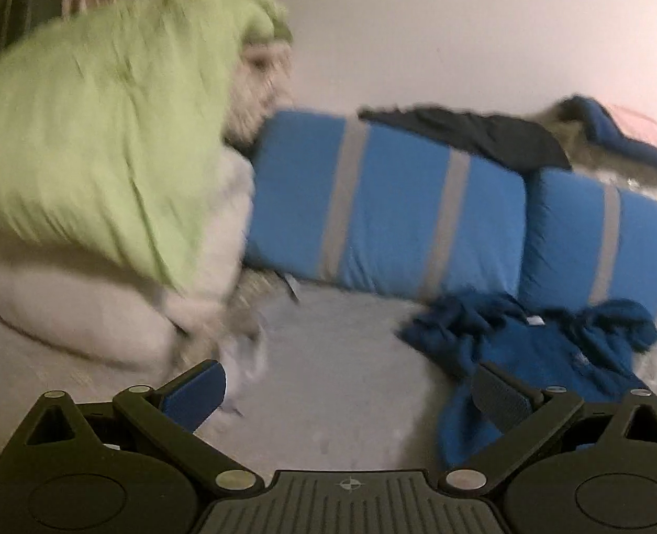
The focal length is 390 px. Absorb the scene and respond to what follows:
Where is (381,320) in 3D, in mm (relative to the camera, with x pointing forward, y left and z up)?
(640, -89, -90)

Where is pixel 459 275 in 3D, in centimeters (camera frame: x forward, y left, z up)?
(67.9, -24.1, -1.5)

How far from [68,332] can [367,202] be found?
0.508m

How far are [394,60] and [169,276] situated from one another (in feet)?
2.616

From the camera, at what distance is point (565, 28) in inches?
28.57

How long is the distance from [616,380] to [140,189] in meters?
0.733

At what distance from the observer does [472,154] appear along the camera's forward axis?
67.8 cm

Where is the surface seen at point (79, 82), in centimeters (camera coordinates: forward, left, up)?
(31.1, 26.7, 19.4)

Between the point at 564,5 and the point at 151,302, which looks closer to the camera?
the point at 151,302

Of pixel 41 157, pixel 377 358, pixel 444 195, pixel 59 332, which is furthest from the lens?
pixel 444 195

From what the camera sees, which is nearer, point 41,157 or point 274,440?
point 41,157

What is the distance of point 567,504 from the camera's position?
4.5cm

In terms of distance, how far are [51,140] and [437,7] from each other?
90.7 cm

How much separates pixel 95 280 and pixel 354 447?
13.45 inches

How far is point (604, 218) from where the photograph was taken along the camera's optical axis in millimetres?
634

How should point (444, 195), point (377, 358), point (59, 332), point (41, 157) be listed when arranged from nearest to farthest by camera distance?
point (41, 157) → point (59, 332) → point (377, 358) → point (444, 195)

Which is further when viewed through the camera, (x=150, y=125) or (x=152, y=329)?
(x=152, y=329)

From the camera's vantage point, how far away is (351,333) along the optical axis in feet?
1.956

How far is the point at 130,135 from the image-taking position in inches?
12.87

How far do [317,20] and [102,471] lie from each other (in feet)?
3.432

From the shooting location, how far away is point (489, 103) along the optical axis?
0.865 m

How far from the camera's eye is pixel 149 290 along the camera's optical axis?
0.409 meters

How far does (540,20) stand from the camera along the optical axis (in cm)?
73.6
